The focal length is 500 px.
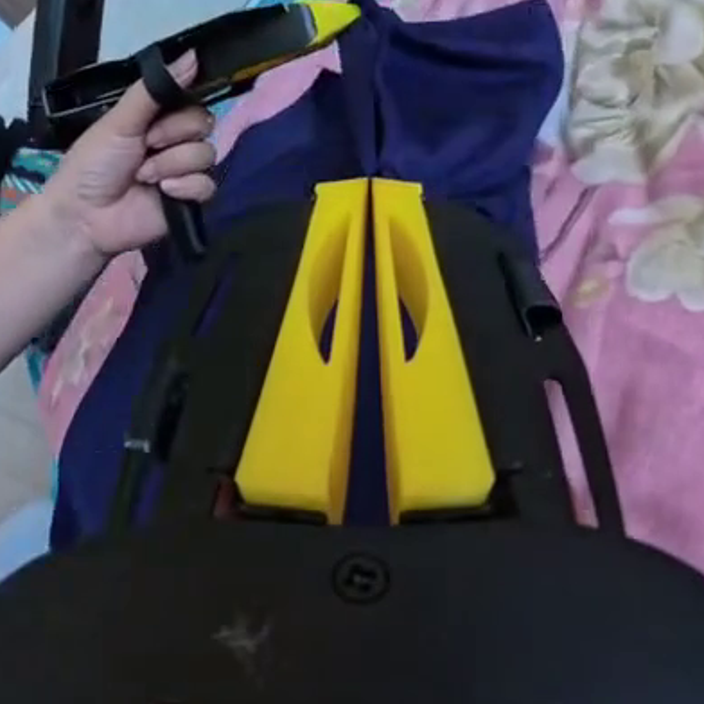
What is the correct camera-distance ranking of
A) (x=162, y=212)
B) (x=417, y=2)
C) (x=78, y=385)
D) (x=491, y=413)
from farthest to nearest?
(x=78, y=385) > (x=417, y=2) > (x=162, y=212) > (x=491, y=413)

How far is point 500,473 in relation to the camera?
0.226ft

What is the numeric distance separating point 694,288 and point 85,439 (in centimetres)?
58.9

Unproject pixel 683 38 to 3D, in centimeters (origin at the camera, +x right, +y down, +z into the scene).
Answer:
(20.0, -16.8, 21.6)

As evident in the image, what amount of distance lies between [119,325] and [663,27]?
66.1 cm

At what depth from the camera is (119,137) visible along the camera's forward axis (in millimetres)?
230

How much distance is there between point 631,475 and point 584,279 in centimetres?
9.1

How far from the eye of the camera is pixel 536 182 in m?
0.268

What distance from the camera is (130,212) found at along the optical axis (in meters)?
0.268

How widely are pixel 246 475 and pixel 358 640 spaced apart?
2.7 centimetres

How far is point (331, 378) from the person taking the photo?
7.8 centimetres

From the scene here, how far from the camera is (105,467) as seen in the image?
0.486 metres

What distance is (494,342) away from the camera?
81 millimetres

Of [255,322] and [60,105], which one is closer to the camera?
[255,322]

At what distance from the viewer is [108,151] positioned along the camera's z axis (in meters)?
0.234

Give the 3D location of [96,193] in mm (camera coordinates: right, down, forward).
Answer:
(-146, -81, 253)

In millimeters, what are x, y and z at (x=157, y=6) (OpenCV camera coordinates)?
(-636, -1030, 1243)

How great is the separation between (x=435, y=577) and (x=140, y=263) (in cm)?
73.1

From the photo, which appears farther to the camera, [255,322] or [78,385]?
[78,385]

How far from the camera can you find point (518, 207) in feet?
0.837

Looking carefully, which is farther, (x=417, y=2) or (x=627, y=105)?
(x=417, y=2)

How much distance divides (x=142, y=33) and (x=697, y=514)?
1.664m

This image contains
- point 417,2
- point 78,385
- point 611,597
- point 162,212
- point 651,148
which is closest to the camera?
point 611,597
